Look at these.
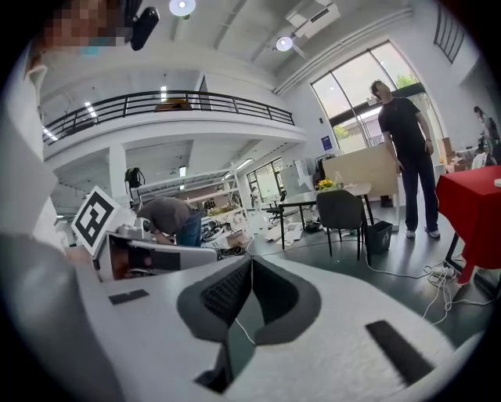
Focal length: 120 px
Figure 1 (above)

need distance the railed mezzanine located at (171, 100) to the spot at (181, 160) ~1.85 m
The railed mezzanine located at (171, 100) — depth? ~2.01 m
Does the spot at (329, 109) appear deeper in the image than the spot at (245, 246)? yes
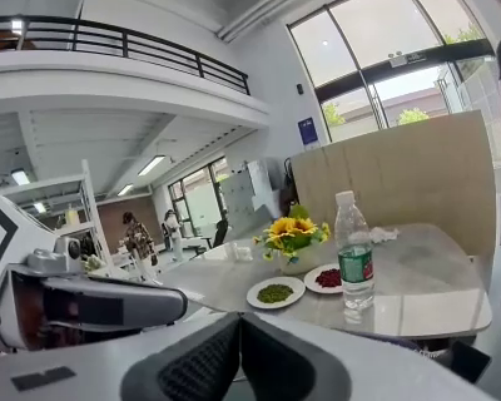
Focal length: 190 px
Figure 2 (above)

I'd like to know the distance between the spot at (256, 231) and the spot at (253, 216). ~0.33 m
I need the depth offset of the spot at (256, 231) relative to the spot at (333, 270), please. ~3.34 m
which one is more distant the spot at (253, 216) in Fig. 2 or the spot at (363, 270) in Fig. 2 the spot at (253, 216) in Fig. 2
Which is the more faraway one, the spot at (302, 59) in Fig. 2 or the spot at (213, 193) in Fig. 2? the spot at (213, 193) in Fig. 2
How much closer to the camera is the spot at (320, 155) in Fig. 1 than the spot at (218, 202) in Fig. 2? 1.46 m
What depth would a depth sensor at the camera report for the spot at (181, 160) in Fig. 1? ~3.47 m
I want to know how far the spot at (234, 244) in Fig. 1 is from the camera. ~2.50 m
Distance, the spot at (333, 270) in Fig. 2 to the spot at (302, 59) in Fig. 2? ~4.20 m
